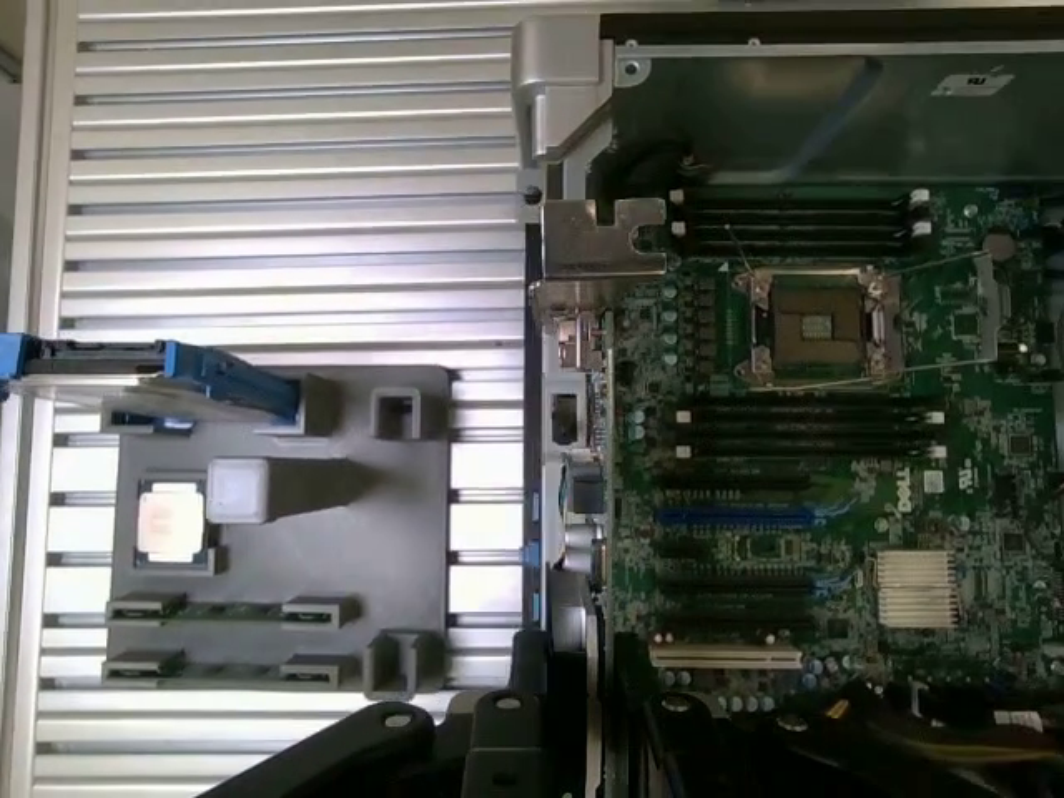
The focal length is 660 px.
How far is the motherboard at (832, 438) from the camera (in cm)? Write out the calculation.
Real span ≈ 30.6 cm
Edge pixels: (832, 187), (832, 687)
Apparent span = 687 − 187 = 500 px
Depth = focal length × real span ÷ apparent span = 660 × 30.6 ÷ 500 = 40.4 cm
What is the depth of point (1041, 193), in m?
0.41
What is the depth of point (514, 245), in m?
0.44
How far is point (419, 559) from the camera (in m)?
0.42
